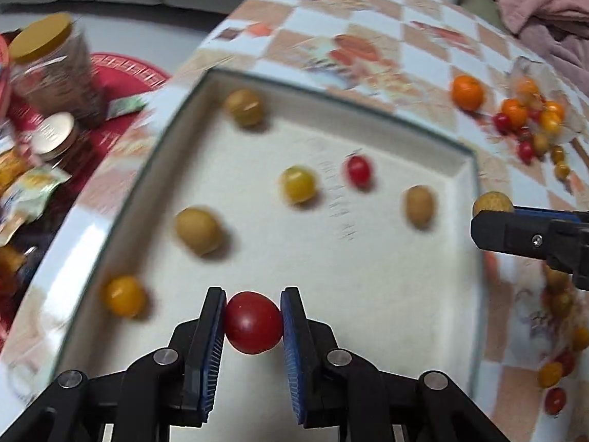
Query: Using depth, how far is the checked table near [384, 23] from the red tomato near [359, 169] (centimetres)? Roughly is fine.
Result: ~26 centimetres
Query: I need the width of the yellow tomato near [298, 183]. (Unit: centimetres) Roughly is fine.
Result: ~2 centimetres
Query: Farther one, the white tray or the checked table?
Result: The checked table
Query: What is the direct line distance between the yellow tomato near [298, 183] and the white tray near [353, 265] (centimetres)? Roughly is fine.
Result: ~6 centimetres
